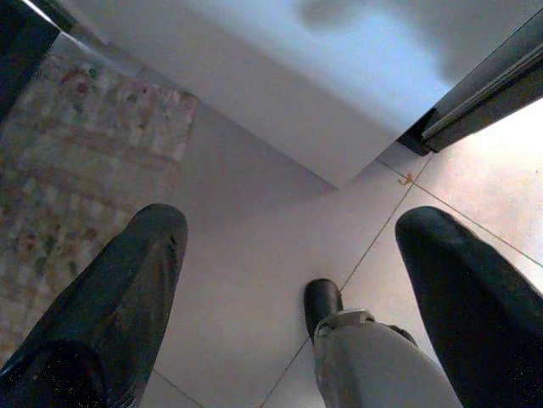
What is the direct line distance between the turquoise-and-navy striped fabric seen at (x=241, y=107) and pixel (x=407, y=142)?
I can't find the turquoise-and-navy striped fabric in this picture.
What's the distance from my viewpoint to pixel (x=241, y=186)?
0.636 m.
